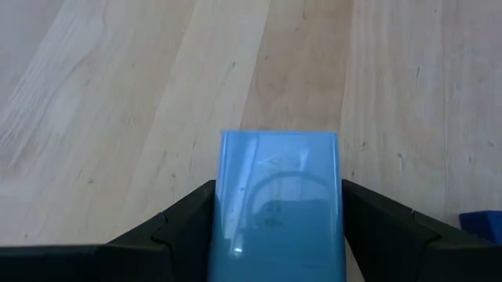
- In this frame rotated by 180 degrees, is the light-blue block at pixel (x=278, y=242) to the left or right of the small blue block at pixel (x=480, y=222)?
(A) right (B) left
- A
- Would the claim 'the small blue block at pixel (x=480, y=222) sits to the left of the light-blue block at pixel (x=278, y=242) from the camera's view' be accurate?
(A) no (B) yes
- A
